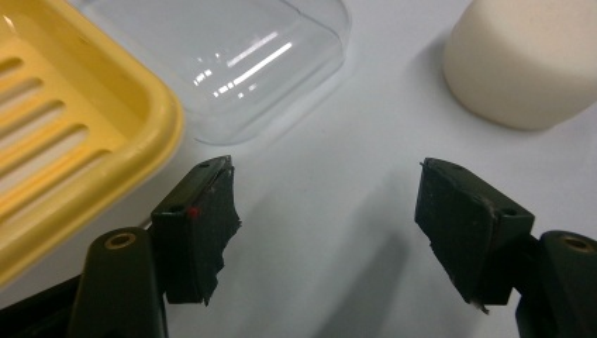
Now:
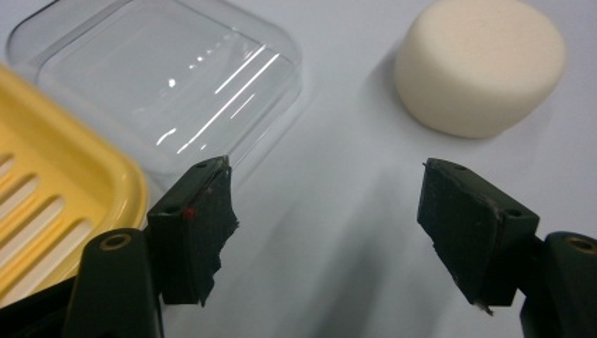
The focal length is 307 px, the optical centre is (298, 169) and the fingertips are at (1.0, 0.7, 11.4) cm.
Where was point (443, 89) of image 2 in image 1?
[502, 66]
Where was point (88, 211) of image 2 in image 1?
[110, 144]
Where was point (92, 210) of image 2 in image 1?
[115, 143]
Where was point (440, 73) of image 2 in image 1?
[500, 49]
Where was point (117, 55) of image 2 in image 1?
[161, 1]
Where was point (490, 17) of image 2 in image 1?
[556, 2]
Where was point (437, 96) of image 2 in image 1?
[493, 74]
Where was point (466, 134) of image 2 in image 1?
[517, 124]
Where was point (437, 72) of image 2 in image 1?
[497, 47]
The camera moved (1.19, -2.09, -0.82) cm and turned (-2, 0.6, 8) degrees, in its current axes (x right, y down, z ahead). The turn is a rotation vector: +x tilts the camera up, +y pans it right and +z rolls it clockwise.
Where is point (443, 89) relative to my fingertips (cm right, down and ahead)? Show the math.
Match in image 1: (502, 66)
Lens distortion: small
With the camera's turn undone = (502, 66) rotated by (2, -0.6, -8) degrees = (483, 27)
Disparity in y = 27 - 89 = -62 px
Pixels from centre = 27 - 169 = -142 px
Depth = (focal length * move down - pixels from centre * move ahead) / disparity = (307 * (-2.09) - (-142) * (-0.82)) / (-62) = (-641.63 - 116.44) / (-62) = -758.07 / (-62) = 12.2 cm
Right of the camera = (x - centre x) * depth / focal length = (443 - 298) * 12.2 / 307 = 5.8 cm
Down from the camera = (y - centre y) * depth / focal length = (89 - 169) * 12.2 / 307 = -3.2 cm
From the fingertips = (right, down, depth) - fingertips = (5.8, -3.2, 12.2) - (1.0, 0.7, 11.4) = (4.8, -3.9, 0.8) cm
Between the fingers? no
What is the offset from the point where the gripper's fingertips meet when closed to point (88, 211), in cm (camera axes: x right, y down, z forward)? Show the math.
Match in image 1: (110, 144)
Lens distortion: small
With the camera's turn undone = (110, 144) rotated by (2, -0.6, -8) degrees = (103, 160)
Disparity in y = 160 - 211 = -51 px
Pixels from centre = 160 - 169 = -9 px
Depth = (focal length * move down - pixels from centre * move ahead) / disparity = (307 * (-2.09) - (-9) * (-0.82)) / (-51) = (-641.63 - 7.38) / (-51) = -649.01 / (-51) = 12.7 cm
Right of the camera = (x - centre x) * depth / focal length = (88 - 298) * 12.7 / 307 = -8.7 cm
Down from the camera = (y - centre y) * depth / focal length = (211 - 169) * 12.7 / 307 = 1.7 cm
From the fingertips = (right, down, depth) - fingertips = (-8.7, 1.7, 12.7) - (1.0, 0.7, 11.4) = (-9.7, 1.0, 1.3) cm
Between the fingers? no
